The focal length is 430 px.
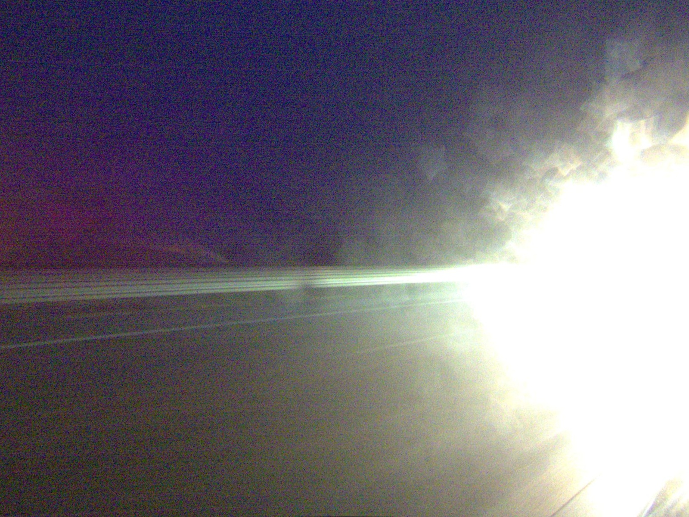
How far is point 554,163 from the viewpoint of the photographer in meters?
2.59

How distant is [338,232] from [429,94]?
0.49 meters

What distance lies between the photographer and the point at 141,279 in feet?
37.2

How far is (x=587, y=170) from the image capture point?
2.37m

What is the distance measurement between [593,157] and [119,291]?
11.3 meters

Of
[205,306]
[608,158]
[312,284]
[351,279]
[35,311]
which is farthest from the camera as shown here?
[351,279]

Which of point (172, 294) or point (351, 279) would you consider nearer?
point (172, 294)

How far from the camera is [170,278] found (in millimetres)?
11843

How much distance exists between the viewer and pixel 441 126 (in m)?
1.10

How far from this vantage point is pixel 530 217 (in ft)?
8.53

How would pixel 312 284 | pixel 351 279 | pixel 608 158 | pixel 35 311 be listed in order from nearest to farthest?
pixel 608 158 → pixel 35 311 → pixel 312 284 → pixel 351 279

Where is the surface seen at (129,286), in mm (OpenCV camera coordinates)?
(-5593, 701, 11150)

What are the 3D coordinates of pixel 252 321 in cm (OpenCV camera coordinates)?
(-205, 134, 953)

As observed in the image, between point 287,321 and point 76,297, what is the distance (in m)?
5.30

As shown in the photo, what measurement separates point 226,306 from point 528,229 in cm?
1117

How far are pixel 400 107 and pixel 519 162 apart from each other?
1.55 metres

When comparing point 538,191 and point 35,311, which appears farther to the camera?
point 35,311

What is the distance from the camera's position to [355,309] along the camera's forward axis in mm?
11864

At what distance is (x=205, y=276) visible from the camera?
41.1 feet

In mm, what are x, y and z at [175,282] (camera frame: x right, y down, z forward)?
(-4697, 643, 11944)

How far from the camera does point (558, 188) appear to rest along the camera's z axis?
260cm

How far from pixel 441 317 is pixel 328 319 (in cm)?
279

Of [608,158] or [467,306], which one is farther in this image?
[467,306]
